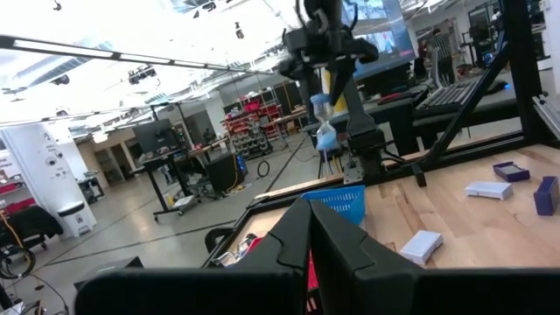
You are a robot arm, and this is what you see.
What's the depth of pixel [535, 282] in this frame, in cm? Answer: The camera is 3.5 cm from pixel [535, 282].
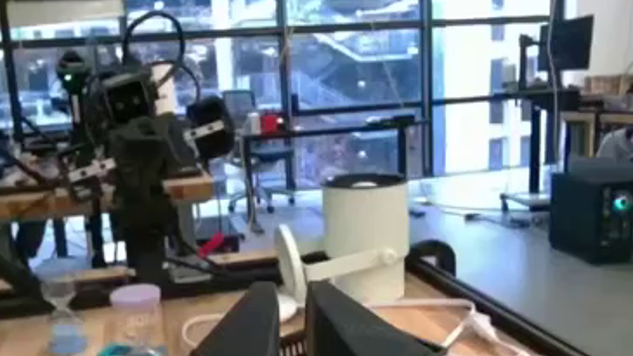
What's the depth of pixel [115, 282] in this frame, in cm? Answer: The camera is 76.1 cm from pixel [115, 282].
